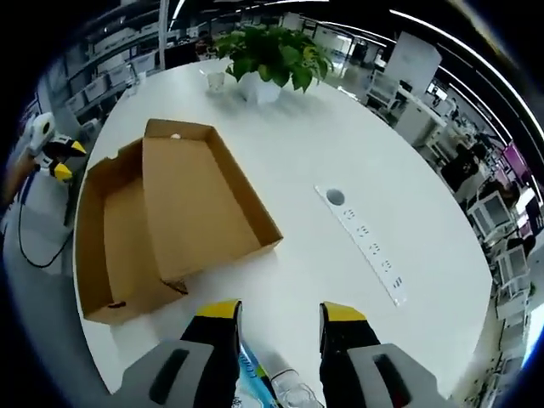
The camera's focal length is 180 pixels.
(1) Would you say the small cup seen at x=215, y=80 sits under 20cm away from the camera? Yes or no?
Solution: No
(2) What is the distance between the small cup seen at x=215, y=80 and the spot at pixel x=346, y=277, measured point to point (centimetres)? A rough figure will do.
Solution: 75
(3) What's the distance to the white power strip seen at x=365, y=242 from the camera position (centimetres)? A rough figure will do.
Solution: 31
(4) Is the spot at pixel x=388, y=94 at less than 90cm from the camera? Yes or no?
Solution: No
